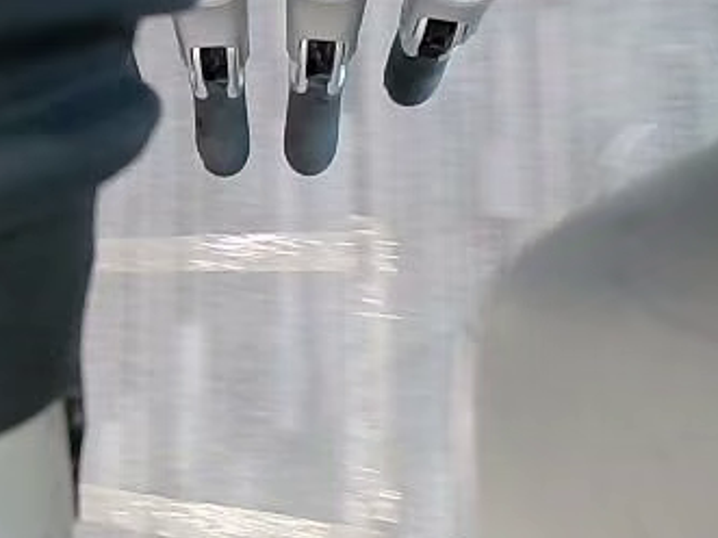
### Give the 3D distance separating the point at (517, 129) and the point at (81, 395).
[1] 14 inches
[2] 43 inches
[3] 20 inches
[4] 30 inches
3

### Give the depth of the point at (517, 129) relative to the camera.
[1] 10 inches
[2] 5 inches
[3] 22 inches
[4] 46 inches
3

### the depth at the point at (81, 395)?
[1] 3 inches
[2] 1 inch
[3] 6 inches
1

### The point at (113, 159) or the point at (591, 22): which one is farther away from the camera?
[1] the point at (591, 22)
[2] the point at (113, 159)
1

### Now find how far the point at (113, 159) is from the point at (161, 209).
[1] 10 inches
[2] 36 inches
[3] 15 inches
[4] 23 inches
4

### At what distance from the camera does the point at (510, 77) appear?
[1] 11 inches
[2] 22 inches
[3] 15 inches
2

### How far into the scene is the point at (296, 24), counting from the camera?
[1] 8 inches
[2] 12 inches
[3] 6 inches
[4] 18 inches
3

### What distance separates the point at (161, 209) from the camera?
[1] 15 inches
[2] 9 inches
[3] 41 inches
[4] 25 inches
4

